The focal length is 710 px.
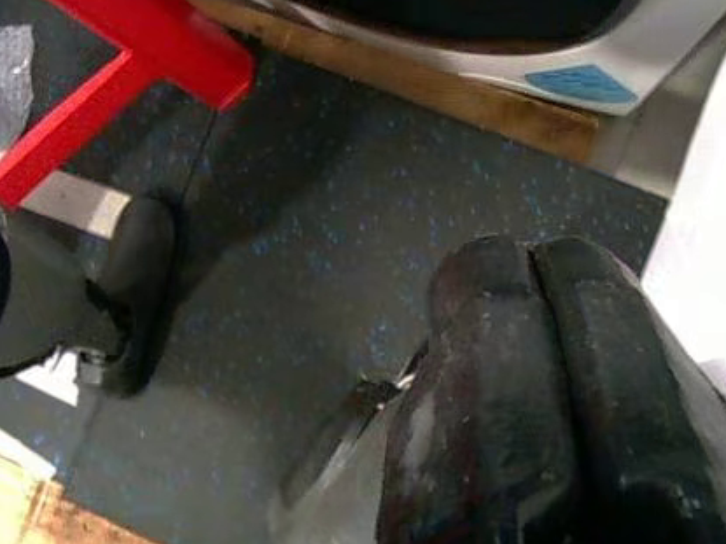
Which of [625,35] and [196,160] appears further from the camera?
[196,160]

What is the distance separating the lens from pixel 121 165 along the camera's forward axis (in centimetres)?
71.8

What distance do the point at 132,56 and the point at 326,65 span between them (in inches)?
8.90

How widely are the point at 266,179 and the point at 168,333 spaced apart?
0.175 meters

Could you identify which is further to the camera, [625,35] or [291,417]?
[291,417]

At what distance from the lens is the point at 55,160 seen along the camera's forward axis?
608 millimetres

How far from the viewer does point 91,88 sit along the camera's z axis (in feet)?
1.900

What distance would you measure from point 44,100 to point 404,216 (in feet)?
1.286

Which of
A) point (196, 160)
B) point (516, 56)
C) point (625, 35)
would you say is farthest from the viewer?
point (196, 160)

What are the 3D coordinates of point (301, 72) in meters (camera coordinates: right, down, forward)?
(-0.059, -0.196, 0.687)

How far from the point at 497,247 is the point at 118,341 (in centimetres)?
62.7

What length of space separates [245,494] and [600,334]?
0.664 metres

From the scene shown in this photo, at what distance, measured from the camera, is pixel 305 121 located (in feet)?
2.243

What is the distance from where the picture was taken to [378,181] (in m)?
0.667

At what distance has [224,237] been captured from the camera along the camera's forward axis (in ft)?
2.268

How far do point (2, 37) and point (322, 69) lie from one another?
1.129 ft

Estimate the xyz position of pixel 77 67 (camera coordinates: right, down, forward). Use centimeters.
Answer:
(-29.0, -21.0, 73.1)

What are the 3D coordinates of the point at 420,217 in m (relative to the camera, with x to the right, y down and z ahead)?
(0.055, -0.051, 0.658)

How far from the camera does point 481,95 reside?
27.59 inches

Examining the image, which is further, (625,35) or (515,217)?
(515,217)

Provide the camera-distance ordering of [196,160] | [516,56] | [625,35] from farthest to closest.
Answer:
[196,160], [516,56], [625,35]

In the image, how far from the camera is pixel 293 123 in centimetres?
68.6

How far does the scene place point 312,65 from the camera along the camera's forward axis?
0.685 metres
